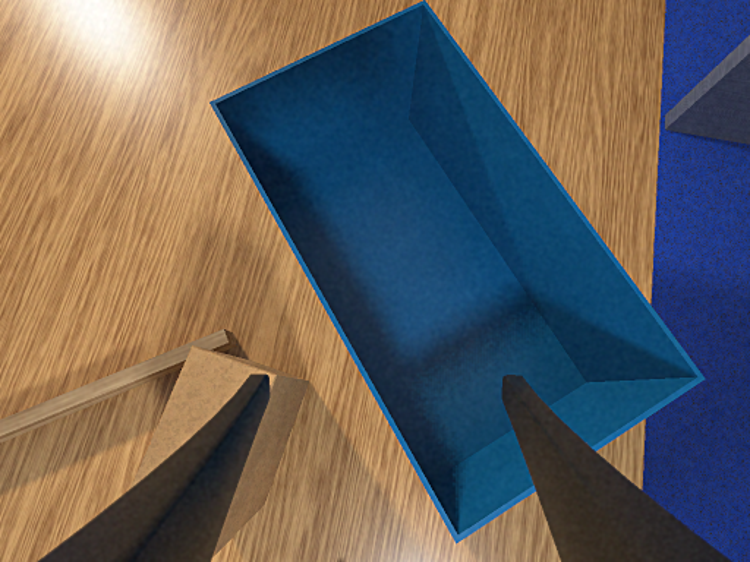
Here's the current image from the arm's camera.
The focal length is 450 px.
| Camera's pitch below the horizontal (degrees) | 76° |
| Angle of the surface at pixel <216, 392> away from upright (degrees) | 90° |
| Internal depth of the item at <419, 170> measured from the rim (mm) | 133 millimeters |
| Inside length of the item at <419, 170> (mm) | 290 millimeters |
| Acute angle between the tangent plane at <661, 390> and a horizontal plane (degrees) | 90° |
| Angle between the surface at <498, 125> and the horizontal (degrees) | 90° |
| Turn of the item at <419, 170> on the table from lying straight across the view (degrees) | 60° |
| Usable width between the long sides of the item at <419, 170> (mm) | 158 millimeters |
